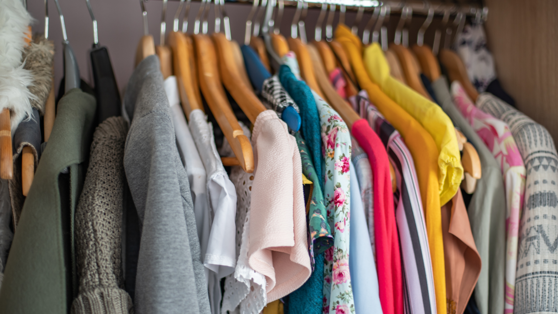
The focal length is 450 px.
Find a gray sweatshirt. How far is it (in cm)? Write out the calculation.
Pixel: (162, 202)
Endpoints: (142, 62), (175, 312)
Size in pixels = √((175 - 142)² + (312 - 62)²) = 252 px
True size ≈ 34.0 cm
Distance = focal length · true size / size in pixels = 450 · 34.0 / 252 = 60.7 cm
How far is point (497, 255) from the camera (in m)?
0.793
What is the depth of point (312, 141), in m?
0.756
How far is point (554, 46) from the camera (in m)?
0.877
